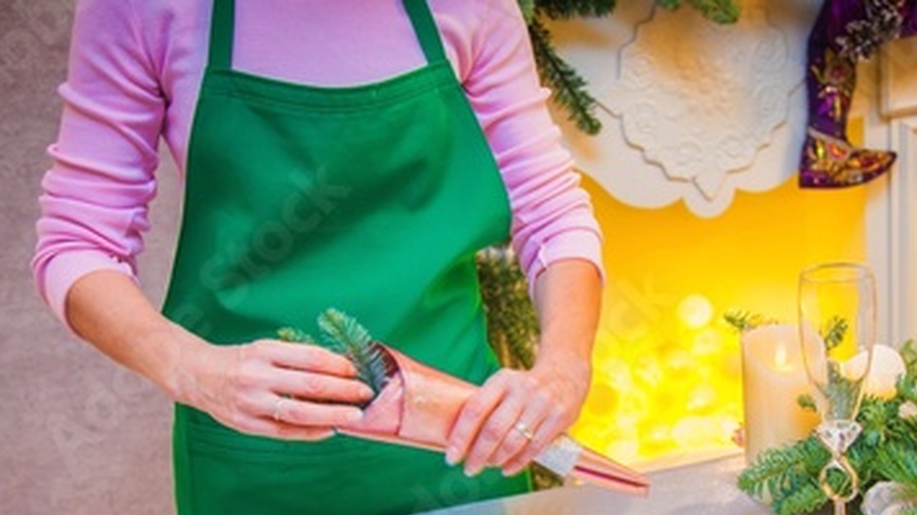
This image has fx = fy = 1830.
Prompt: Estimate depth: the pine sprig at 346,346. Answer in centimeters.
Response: 146.4 centimeters

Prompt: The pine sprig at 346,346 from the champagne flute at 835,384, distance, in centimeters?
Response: 38.9 centimeters

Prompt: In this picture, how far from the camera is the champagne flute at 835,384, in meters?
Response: 1.403 meters

